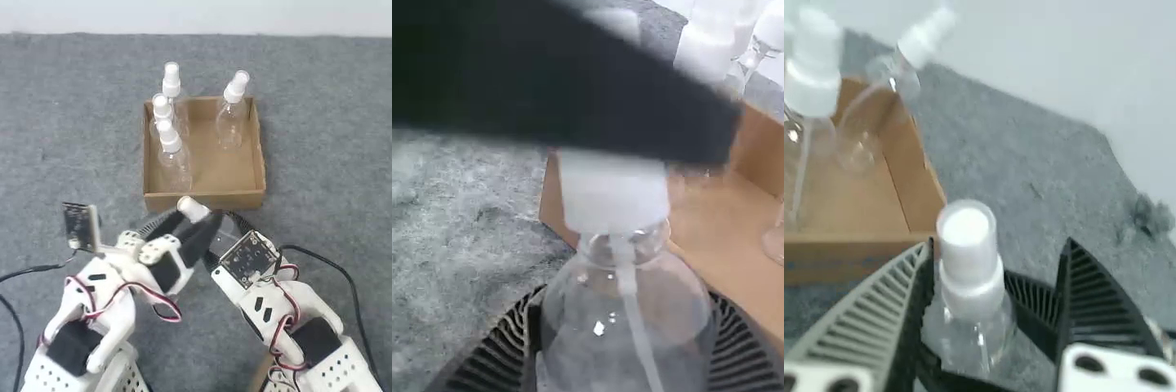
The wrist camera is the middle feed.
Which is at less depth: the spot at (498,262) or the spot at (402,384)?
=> spot at (402,384)
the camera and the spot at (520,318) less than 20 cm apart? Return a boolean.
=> true
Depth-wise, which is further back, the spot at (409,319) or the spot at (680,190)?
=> spot at (680,190)
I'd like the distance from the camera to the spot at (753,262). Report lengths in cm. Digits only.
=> 26
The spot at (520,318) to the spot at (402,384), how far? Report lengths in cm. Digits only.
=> 10
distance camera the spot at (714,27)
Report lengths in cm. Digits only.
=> 16
